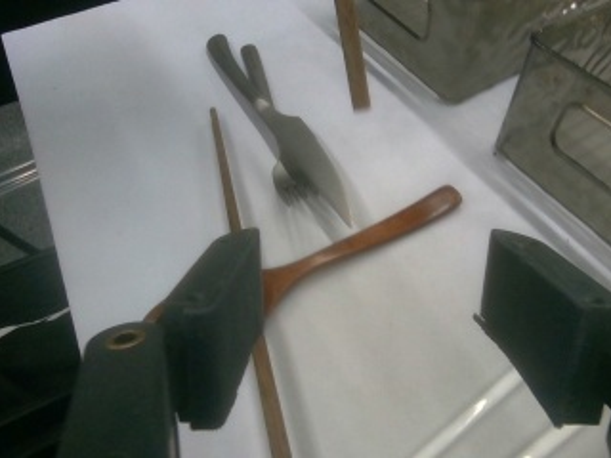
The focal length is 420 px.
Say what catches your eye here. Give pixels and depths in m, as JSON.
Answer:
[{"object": "wooden spoon", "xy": [380, 229], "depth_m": 0.226}]

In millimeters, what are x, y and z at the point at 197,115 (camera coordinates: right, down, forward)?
(-77, -81, 304)

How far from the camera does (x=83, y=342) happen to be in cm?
21.8

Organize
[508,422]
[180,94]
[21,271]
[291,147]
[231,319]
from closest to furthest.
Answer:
[231,319] → [508,422] → [291,147] → [180,94] → [21,271]

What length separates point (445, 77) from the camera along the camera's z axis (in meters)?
0.269

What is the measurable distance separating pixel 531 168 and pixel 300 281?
0.491 ft

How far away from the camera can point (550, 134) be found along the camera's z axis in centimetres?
20.9

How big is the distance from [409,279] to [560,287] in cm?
14.6

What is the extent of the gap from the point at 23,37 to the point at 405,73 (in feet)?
1.103

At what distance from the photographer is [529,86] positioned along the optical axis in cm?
20.8

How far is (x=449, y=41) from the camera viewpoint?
25.0 centimetres

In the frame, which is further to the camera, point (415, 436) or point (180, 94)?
point (180, 94)

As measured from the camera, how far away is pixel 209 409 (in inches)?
2.90

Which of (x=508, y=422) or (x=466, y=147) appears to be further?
(x=466, y=147)

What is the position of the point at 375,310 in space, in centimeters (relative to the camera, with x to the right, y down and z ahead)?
(3.5, 4.1, 20.8)

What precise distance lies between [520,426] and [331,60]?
0.904ft

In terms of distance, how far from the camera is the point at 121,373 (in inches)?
2.45

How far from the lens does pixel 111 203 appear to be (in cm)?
26.7
